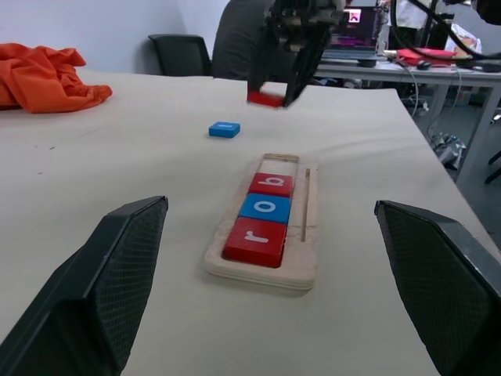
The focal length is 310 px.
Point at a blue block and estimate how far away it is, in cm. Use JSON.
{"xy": [225, 130], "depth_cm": 33.8}
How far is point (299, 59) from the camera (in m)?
0.271
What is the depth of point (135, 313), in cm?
7.4
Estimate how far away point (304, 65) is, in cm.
27.2
